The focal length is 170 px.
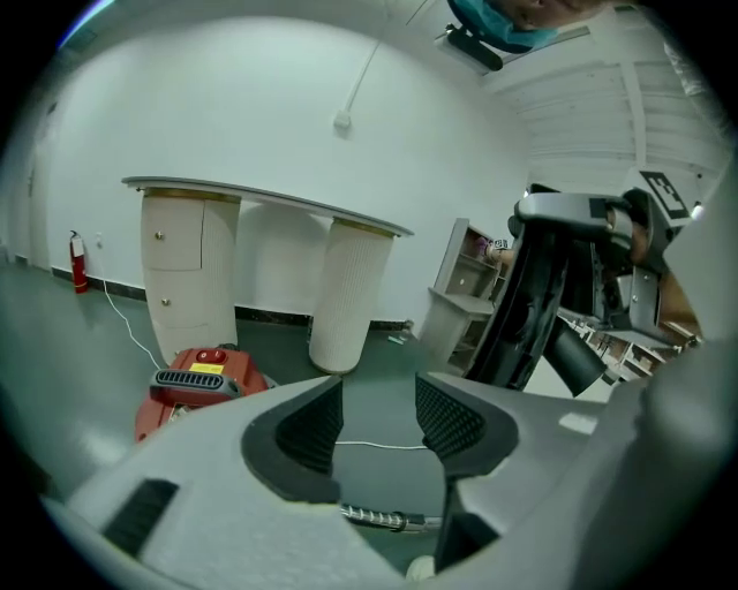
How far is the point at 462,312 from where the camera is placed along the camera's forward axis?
112.2 centimetres

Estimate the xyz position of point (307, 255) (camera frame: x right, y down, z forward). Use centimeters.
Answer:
(-41.8, -21.9, 102.8)

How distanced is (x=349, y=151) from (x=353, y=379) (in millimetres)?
1313

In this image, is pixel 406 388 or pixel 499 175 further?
pixel 499 175

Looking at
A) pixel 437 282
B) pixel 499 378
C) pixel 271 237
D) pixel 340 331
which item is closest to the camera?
pixel 499 378

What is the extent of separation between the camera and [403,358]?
1117 millimetres

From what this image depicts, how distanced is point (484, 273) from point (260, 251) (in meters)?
1.95

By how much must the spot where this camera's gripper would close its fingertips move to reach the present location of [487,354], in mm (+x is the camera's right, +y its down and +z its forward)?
(93, 4, 25)

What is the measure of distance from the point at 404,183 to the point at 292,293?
1.05 meters

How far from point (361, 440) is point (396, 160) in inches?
59.51

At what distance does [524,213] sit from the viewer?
0.11 meters

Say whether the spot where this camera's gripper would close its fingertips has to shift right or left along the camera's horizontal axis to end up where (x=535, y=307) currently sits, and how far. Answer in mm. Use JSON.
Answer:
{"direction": "right", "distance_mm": 136}

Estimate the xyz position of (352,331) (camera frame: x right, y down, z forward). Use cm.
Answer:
(-10.2, 18.9, 78.1)

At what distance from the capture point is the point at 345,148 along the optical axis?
86.8cm

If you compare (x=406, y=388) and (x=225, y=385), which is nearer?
(x=225, y=385)

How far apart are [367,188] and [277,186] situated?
543 millimetres

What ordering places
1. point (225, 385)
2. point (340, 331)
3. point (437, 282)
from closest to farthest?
point (225, 385), point (340, 331), point (437, 282)

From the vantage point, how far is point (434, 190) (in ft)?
3.76

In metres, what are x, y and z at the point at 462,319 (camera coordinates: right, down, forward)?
(0.629, 0.210, 1.148)

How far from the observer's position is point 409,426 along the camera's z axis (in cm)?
63.5

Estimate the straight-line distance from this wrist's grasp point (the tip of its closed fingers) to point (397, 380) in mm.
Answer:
924

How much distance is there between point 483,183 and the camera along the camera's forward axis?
1.27 meters

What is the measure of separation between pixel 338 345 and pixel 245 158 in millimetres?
1171

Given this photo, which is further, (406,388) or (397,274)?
(397,274)

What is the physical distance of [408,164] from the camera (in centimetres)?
101.9

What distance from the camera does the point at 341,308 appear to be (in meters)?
0.73

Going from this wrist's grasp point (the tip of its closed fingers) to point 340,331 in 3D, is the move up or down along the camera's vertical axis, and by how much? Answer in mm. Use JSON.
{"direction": "down", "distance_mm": 133}
